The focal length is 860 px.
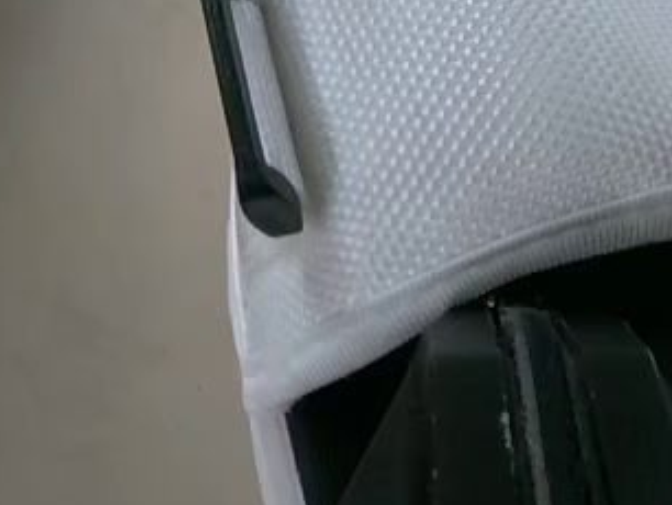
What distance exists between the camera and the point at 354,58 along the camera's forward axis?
92 mm

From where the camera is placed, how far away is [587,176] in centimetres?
8.6

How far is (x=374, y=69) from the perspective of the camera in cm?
9.1

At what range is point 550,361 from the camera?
0.073m

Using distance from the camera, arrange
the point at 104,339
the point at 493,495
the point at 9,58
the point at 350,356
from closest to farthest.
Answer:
1. the point at 493,495
2. the point at 350,356
3. the point at 104,339
4. the point at 9,58

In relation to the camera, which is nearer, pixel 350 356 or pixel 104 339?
pixel 350 356

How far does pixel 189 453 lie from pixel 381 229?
5.0 cm

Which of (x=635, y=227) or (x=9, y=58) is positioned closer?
(x=635, y=227)

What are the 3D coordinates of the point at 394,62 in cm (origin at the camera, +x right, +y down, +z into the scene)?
(0.6, -2.0, 9.1)

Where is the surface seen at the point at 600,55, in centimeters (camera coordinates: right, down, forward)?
(2.9, -2.2, 9.2)

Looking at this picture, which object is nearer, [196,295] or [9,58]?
[196,295]

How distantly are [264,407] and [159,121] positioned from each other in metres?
0.077

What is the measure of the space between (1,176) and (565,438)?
0.113m

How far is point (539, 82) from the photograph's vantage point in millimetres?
90

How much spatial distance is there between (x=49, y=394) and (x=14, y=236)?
0.029 m

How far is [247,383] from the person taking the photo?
0.299 feet

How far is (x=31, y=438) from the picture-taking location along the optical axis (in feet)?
0.396

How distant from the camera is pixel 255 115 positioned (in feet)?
0.274

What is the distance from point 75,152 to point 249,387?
0.245 feet

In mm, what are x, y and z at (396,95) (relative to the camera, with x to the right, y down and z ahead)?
(6, -17, 90)

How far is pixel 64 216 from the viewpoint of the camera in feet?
0.466

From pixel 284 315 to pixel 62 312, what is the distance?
56mm

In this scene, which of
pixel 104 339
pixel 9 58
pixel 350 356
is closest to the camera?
pixel 350 356
